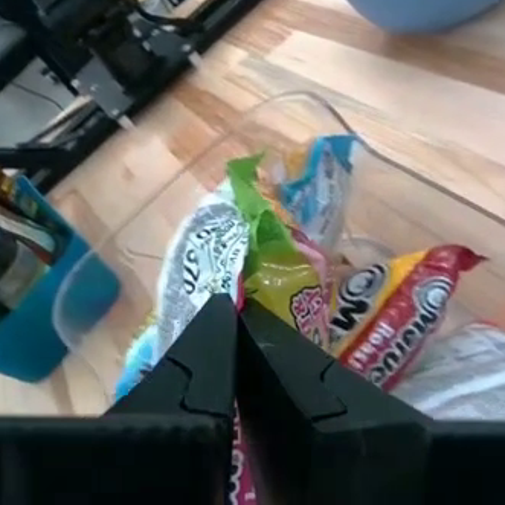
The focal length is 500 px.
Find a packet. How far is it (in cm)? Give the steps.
Position in the image: (391, 307)
Endpoints: (358, 273), (435, 327)
Size in pixels = sqrt((435 - 358)^2 + (327 - 273)^2) = 94 px
True size ≈ 3.4 cm
Distance from the camera = focal length * true size / size in pixels = 500 * 3.4 / 94 = 18.1 cm
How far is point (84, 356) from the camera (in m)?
0.384
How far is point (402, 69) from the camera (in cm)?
37.1
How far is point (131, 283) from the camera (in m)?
0.405
